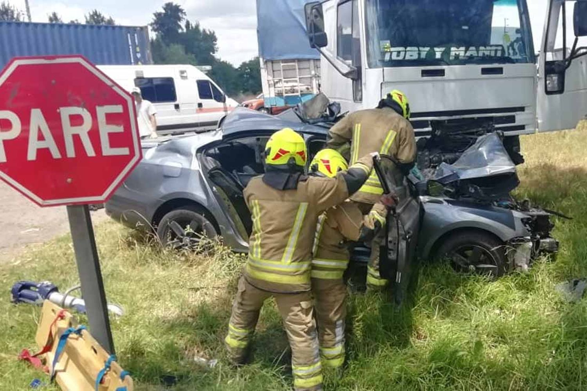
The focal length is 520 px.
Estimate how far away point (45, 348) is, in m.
3.04
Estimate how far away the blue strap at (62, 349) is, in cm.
271.1
